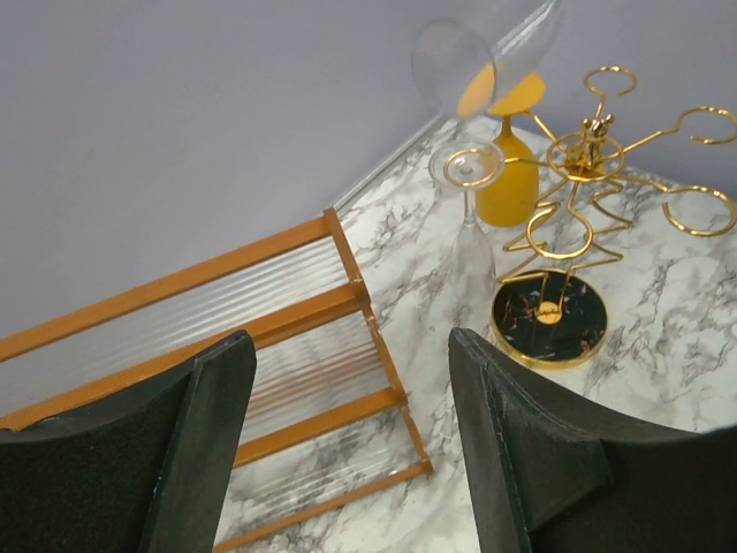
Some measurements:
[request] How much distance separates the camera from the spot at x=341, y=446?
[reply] 59.7 cm, roughly.
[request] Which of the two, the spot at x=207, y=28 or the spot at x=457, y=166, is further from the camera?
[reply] The spot at x=207, y=28 sits farther back.
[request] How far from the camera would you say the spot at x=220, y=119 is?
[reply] 62.8 cm, roughly.
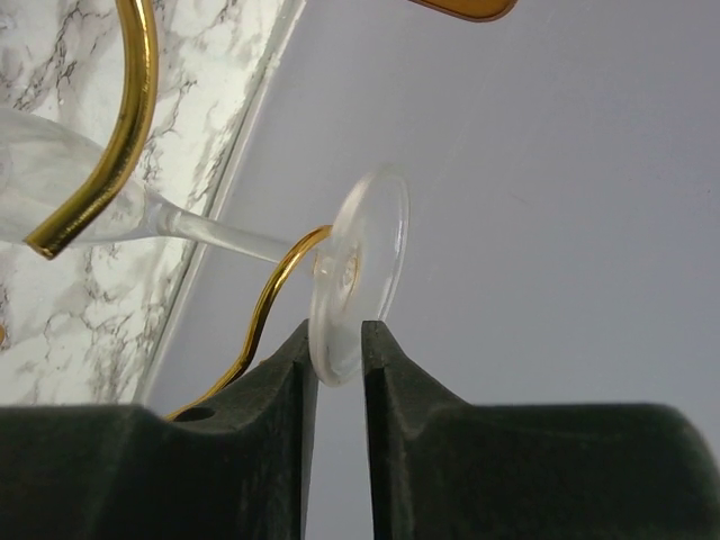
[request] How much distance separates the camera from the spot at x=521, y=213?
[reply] 45.5 cm, roughly.
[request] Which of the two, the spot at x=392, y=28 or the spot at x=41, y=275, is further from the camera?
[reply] The spot at x=392, y=28 sits farther back.
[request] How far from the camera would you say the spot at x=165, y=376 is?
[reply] 63.0 cm, roughly.
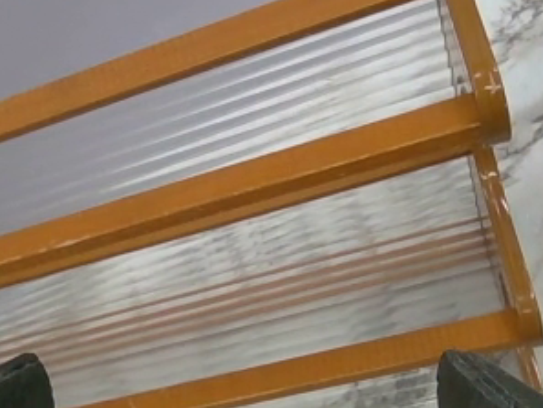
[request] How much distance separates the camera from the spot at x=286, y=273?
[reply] 61.9 cm, roughly.
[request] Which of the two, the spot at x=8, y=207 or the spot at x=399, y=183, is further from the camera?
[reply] The spot at x=399, y=183 sits farther back.
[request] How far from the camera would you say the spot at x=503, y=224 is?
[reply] 38.3 cm, roughly.
